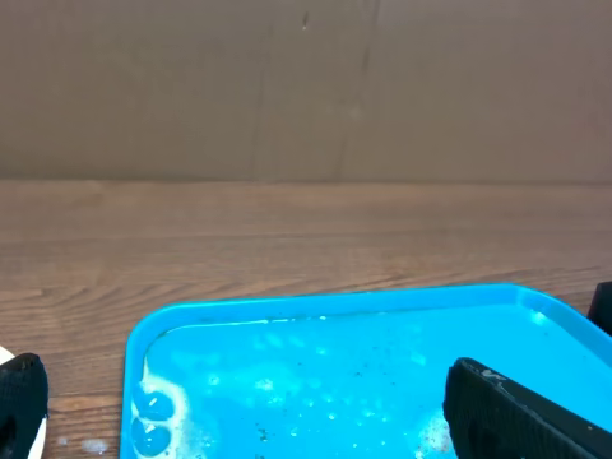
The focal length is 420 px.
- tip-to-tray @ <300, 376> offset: Right by 1.6 inches, then down by 6.4 inches, then forward by 6.3 inches
